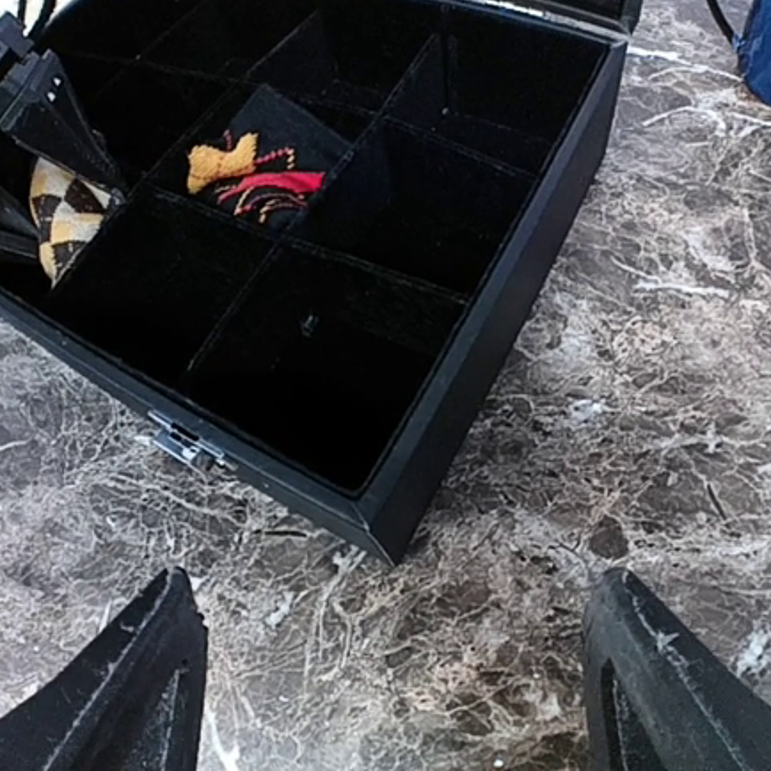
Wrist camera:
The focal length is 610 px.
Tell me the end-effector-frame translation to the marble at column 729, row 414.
right: 14.7 cm; down: 4.3 cm; forward: 13.7 cm

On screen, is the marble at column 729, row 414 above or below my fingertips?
above

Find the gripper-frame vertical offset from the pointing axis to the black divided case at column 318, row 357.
down: 3.2 cm

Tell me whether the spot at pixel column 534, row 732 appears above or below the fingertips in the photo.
below

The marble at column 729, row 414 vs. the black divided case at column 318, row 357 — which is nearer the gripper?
the black divided case

